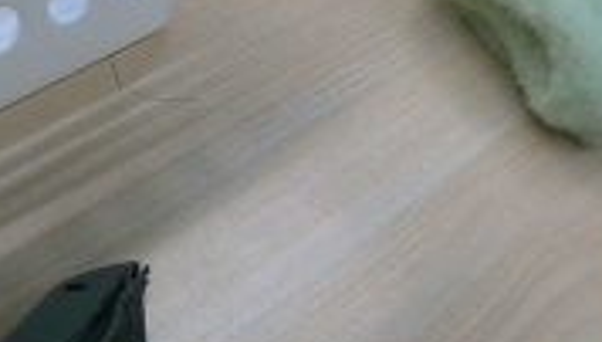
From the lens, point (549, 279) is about 6.0 inches away.
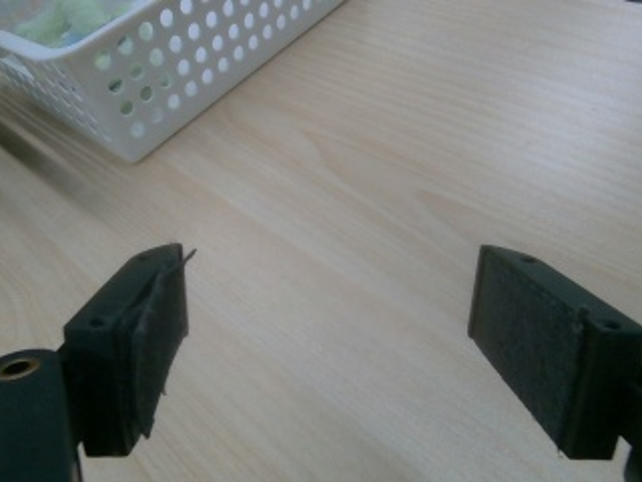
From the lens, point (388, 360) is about 7.2 inches away.
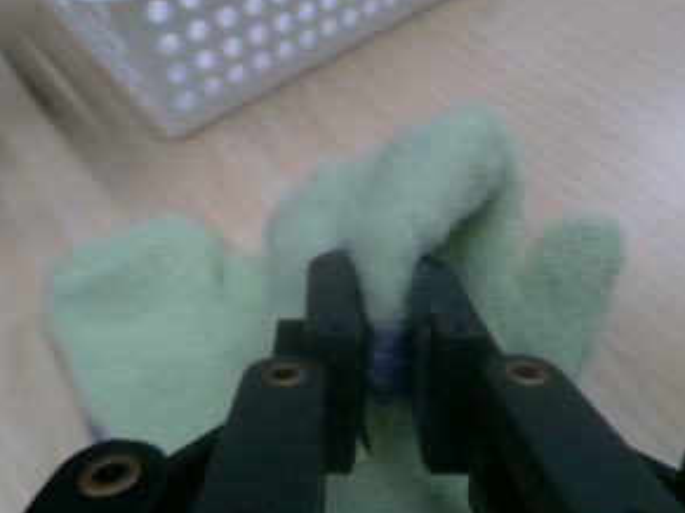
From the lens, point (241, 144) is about 10.2 inches away.
